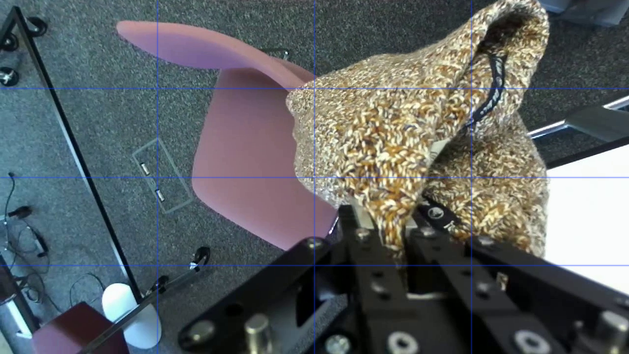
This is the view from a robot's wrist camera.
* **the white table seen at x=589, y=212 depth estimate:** 49 cm
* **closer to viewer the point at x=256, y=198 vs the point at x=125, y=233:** The point at x=256, y=198
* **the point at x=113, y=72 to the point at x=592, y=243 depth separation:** 113 cm
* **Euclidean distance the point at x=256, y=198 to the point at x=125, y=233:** 132 cm
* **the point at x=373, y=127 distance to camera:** 16 cm
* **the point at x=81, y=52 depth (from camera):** 166 cm
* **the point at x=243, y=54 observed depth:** 48 cm
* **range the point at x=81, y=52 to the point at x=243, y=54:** 159 cm
